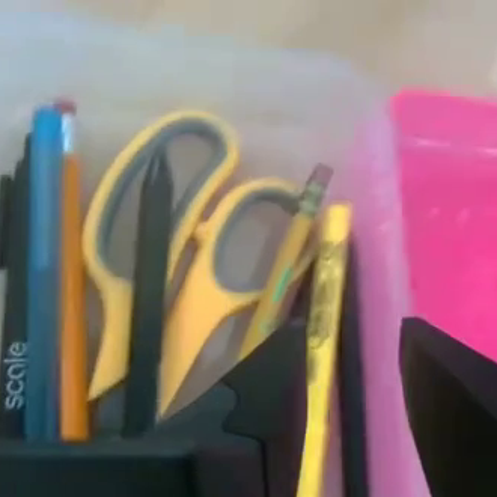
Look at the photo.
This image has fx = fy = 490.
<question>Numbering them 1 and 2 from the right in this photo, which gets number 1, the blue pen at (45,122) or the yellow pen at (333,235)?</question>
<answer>the yellow pen</answer>
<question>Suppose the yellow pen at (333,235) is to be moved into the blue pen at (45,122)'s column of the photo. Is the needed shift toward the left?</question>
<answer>yes</answer>
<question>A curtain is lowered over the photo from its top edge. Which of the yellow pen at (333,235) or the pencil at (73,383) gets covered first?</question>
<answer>the yellow pen</answer>
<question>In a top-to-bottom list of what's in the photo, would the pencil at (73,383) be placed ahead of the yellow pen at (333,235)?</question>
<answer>no</answer>
